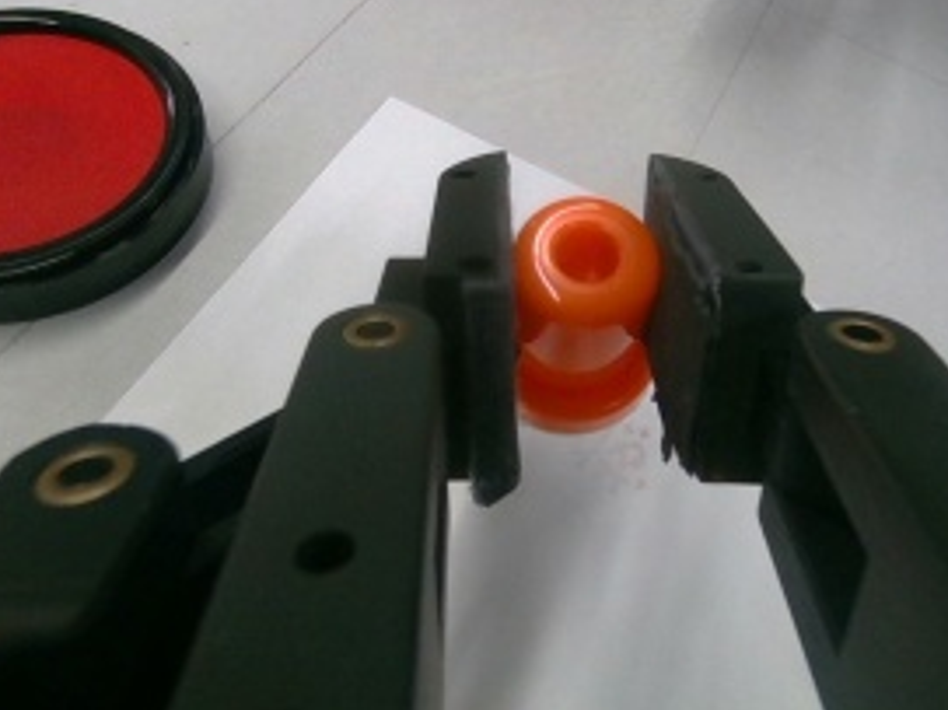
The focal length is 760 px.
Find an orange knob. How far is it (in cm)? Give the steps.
Pixel: (582, 250)
Edge pixels: (587, 201), (587, 428)
Size in the image = 428 - 201 = 227 px
Real size ≈ 3.0 cm
Depth = focal length * real size / size in the image = 760 * 3.0 / 227 = 10.0 cm
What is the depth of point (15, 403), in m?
0.129
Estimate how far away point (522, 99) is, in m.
0.185
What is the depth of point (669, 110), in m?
0.191
